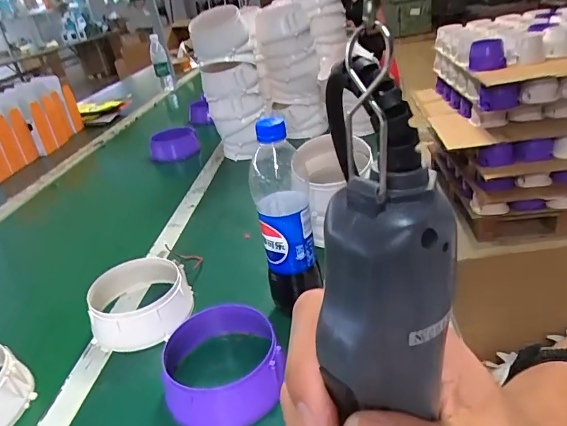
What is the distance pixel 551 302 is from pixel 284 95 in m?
0.770

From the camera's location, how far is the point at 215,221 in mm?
794

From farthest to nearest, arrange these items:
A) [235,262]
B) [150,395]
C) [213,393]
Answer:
[235,262]
[150,395]
[213,393]

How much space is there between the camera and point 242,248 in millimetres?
678

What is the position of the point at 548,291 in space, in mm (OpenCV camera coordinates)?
(569, 168, 925)

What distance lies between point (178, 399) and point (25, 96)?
3.649ft

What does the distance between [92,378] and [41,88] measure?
107.3cm

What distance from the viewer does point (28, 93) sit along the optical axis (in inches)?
47.68

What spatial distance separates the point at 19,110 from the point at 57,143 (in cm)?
15.0

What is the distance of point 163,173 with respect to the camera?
3.715 feet

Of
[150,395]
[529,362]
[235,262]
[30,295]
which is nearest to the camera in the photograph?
[529,362]

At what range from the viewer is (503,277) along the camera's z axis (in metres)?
0.890

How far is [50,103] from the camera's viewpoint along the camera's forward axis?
4.058ft

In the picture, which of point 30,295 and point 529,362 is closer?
point 529,362

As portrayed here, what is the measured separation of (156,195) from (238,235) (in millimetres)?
564

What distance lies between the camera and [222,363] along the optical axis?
1.609ft

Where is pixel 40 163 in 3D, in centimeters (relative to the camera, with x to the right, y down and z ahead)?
(-68.7, -13.9, 121.8)

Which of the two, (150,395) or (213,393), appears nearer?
(213,393)

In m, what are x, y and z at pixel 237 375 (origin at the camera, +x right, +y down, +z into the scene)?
(-0.052, 0.184, 0.489)

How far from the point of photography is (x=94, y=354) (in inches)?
20.26

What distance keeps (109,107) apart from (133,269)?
3.544 ft

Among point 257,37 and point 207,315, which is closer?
point 207,315

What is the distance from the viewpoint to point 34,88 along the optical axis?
4.056 feet
